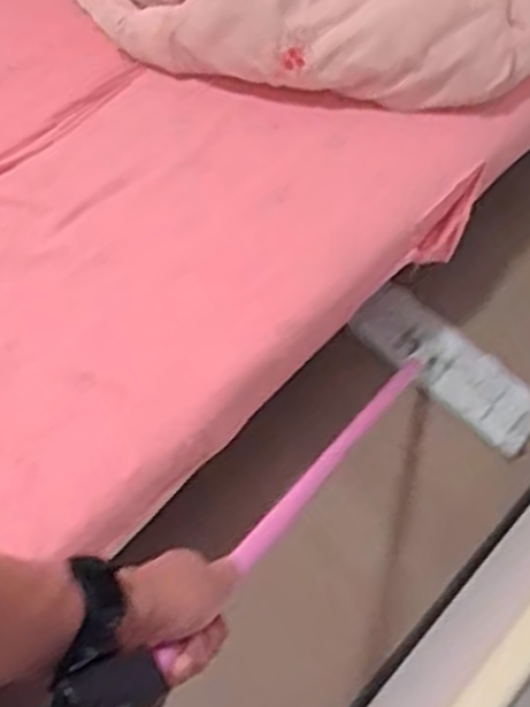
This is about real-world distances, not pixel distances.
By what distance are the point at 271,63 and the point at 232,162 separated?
0.145 meters

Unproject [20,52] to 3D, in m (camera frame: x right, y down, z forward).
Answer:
(-0.345, -0.425, 1.217)

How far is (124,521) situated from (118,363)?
0.602 ft

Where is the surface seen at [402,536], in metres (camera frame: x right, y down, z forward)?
(0.200, 0.265, 1.322)

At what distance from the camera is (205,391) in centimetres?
104.5

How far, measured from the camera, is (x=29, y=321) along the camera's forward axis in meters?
1.056

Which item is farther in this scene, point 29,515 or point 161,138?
point 161,138

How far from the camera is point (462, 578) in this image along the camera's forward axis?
4.224 feet

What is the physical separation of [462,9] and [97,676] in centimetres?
100.6

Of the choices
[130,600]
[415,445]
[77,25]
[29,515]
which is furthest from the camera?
[415,445]

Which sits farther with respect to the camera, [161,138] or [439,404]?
[439,404]

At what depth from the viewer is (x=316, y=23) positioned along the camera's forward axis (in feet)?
3.815

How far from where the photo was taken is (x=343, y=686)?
1216mm

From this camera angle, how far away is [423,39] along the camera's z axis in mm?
1189

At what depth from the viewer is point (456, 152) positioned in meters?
1.213

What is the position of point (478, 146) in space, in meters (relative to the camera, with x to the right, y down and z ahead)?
(0.297, -0.288, 1.239)

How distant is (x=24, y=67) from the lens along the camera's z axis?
3.987ft

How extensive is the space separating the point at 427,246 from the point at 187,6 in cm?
46.8

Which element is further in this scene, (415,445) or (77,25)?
(415,445)

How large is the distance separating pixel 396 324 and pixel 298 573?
0.434 m

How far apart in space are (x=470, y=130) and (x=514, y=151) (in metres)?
0.124

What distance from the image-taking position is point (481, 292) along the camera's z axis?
1.527 metres

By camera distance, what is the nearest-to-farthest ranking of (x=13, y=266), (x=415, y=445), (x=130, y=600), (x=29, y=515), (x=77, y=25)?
1. (x=130, y=600)
2. (x=29, y=515)
3. (x=13, y=266)
4. (x=77, y=25)
5. (x=415, y=445)
